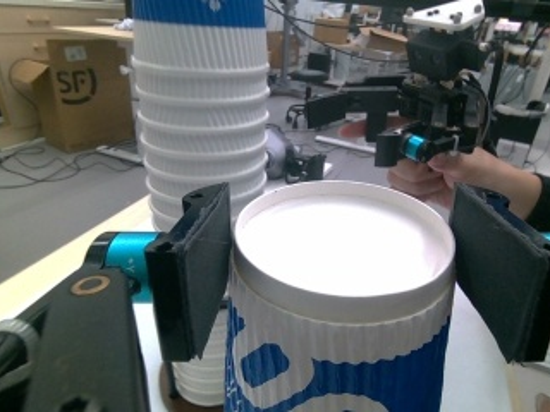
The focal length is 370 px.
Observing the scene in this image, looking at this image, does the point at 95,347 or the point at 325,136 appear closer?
the point at 95,347

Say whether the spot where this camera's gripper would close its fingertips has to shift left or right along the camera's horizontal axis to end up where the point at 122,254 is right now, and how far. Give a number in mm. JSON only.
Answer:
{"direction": "left", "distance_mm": 50}

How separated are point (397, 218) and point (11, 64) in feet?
9.69

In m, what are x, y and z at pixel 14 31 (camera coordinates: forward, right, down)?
(2.371, -1.554, -1.049)

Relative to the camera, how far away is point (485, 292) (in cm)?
8.1

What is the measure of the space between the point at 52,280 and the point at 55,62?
222.5 cm

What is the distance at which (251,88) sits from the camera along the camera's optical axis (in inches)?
8.54

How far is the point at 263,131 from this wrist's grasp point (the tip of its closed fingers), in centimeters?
14.0

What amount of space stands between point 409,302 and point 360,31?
2.71m

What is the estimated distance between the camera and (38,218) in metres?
1.77

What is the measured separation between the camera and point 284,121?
3336mm

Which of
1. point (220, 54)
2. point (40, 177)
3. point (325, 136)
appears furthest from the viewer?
point (325, 136)

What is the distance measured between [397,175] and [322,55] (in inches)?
156.55

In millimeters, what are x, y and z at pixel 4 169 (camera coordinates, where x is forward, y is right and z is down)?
(2229, -1516, -209)

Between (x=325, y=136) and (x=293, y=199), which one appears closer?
(x=293, y=199)

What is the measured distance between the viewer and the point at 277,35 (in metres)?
4.44

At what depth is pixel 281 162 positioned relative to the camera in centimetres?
215.4

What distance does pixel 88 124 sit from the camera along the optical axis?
2.50 metres

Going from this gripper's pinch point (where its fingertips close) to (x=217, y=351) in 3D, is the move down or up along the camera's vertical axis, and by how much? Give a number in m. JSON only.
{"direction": "down", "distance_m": 0.103}

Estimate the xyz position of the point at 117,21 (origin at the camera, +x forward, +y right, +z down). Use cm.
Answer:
(281.8, -114.0, -135.2)

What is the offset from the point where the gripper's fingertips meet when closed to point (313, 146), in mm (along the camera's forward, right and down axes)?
(2827, 292, -477)

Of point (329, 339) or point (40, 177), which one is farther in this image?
point (40, 177)

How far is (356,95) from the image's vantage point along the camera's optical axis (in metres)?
0.31

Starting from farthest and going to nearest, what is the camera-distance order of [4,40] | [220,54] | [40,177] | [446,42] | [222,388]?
[4,40] → [40,177] → [222,388] → [446,42] → [220,54]

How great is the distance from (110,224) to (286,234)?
0.57 metres

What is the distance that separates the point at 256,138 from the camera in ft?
0.76

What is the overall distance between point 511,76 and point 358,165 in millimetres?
1308
